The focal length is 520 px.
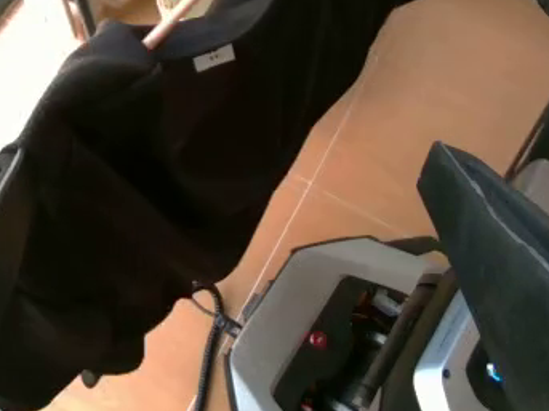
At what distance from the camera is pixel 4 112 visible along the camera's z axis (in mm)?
1331

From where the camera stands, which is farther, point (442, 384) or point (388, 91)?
point (388, 91)

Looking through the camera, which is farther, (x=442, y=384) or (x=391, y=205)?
(x=391, y=205)

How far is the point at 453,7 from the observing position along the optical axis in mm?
1542

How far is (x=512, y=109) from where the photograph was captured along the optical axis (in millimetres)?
1481

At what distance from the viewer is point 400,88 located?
1.45m

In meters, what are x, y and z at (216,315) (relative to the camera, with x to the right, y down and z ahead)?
(-0.140, 0.259, 1.223)

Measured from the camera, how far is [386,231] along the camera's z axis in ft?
4.40

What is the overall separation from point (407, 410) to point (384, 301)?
572mm

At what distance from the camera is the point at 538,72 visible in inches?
59.93

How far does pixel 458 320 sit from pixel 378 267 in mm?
524

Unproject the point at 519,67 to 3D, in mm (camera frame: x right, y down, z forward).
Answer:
(663, -381, 1518)

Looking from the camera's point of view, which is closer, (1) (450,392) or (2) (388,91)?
(1) (450,392)

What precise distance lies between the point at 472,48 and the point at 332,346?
97.3 centimetres

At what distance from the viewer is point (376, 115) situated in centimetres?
142.1

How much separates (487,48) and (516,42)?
3.49 inches

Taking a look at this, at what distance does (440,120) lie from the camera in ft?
4.73

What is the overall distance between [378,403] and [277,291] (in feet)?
1.78

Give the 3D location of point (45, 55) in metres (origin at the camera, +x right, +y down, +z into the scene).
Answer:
(-0.657, -0.434, 1.392)

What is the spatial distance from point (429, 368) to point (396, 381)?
0.100 ft

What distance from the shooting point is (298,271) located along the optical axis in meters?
1.02
